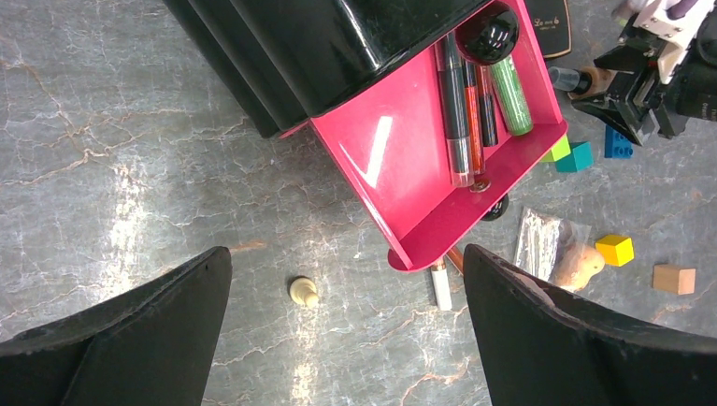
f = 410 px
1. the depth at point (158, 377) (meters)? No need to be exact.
Approx. 0.09 meters
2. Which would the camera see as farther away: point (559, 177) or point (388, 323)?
Point (559, 177)
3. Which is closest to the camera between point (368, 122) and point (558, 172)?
Point (368, 122)
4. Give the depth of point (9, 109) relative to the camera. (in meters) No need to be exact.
Approx. 0.25 meters
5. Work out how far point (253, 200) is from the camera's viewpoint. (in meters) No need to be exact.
Approx. 0.31 meters
